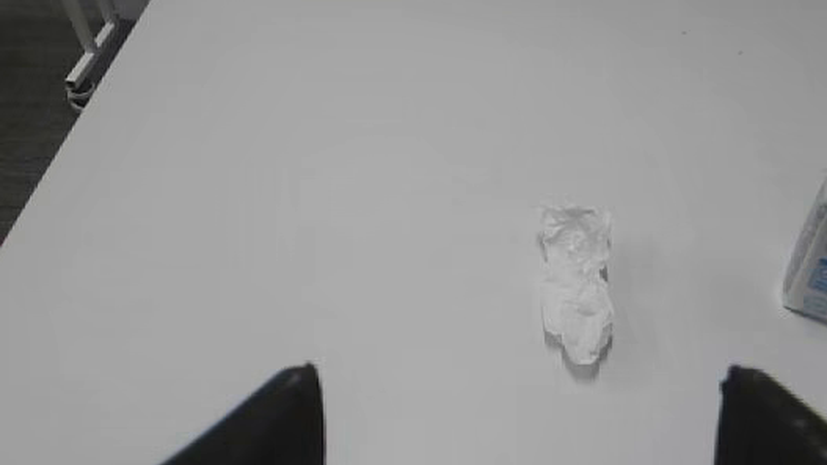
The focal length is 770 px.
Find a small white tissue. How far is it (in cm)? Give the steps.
Pixel: (576, 310)
Opposite edges: (539, 286), (605, 285)
Span in the image = √((605 − 539)² + (286 − 285)²) = 66 px
Real span ≈ 3.7 cm
Depth = focal length × real span ÷ span in the image = 770 × 3.7 ÷ 66 = 43.2 cm
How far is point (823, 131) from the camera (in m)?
0.552
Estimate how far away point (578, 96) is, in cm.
56.7
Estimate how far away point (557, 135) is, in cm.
53.6
